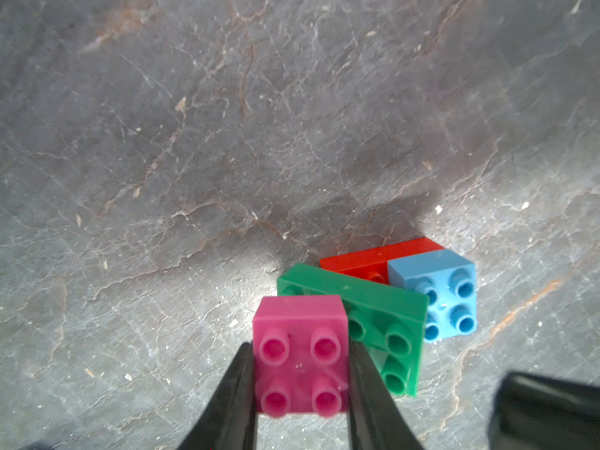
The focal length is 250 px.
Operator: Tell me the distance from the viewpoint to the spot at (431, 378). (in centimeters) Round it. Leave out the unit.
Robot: 17
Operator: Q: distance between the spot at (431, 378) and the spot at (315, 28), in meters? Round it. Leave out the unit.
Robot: 0.20
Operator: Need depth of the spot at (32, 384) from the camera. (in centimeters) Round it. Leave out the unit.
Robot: 15
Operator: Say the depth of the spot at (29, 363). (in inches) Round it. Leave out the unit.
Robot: 6
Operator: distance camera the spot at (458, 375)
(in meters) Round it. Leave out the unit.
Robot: 0.17
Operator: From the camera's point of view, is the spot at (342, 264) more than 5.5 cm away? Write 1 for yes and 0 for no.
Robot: 1
